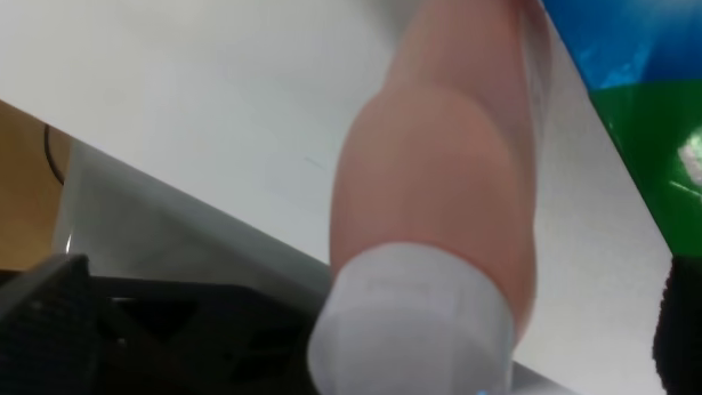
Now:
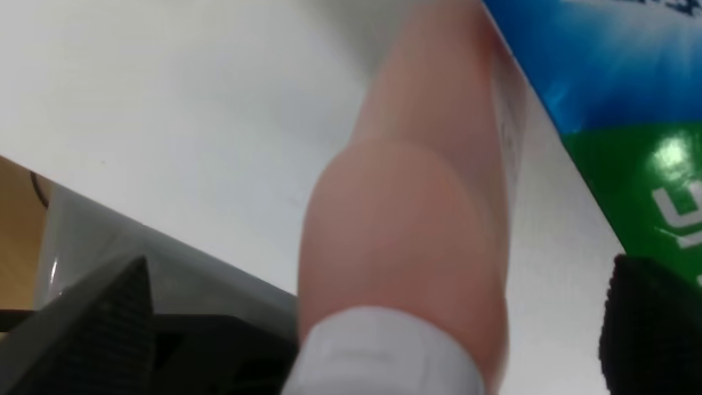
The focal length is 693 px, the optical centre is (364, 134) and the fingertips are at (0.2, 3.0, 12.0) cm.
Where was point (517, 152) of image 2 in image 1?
[544, 110]
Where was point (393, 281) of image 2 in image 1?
[426, 218]
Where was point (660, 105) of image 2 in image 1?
[691, 62]
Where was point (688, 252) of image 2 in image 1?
out of view
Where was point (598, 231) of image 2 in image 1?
[626, 198]
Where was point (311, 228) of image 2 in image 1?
[344, 167]
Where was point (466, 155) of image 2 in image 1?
[497, 102]
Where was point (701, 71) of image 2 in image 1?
out of view
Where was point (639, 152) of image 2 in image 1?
[669, 109]
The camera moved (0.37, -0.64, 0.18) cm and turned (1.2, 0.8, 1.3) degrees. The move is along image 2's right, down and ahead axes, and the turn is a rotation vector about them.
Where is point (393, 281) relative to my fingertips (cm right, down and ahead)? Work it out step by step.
Match in image 1: (426, 218)
Lens distortion: small
Corrected for the turn = (426, 218) rotated by (-1.2, -0.8, -1.3) degrees = (418, 231)
Shift in y = 231 - 281 = -50 px
Pixels from centre = 231 - 134 = 97 px
Depth = (focal length * move down - pixels from centre * move ahead) / shift = (693 * (-0.64) - 97 * 0.18) / (-50) = (-443.52 - 17.46) / (-50) = -460.98 / (-50) = 9.2 cm
Right of the camera = (x - centre x) * depth / focal length = (393 - 364) * 9.2 / 693 = 0.4 cm
Down from the camera = (y - centre y) * depth / focal length = (281 - 134) * 9.2 / 693 = 2.0 cm
From the fingertips = (right, down, depth) - fingertips = (0.4, 2.0, 9.2) - (0.2, 3.0, 12.0) = (0.2, -1.0, -2.8) cm
Is that point where the fingertips would close? no
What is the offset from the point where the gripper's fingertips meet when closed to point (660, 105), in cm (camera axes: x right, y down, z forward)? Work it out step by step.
Match in image 1: (691, 62)
Lens distortion: small
Corrected for the turn = (691, 62) rotated by (-1.2, -0.8, -1.3) degrees = (677, 70)
Shift in y = 70 - 105 = -35 px
Pixels from centre = 70 - 134 = -64 px
Depth = (focal length * move down - pixels from centre * move ahead) / shift = (693 * (-0.64) - (-64) * 0.18) / (-35) = (-443.52 - (-11.52)) / (-35) = -432 / (-35) = 12.3 cm
Right of the camera = (x - centre x) * depth / focal length = (660 - 364) * 12.3 / 693 = 5.3 cm
Down from the camera = (y - centre y) * depth / focal length = (105 - 134) * 12.3 / 693 = -0.5 cm
From the fingertips = (right, down, depth) - fingertips = (5.3, -0.5, 12.3) - (0.2, 3.0, 12.0) = (5.1, -3.5, 0.3) cm
Is that point where the fingertips would close? no
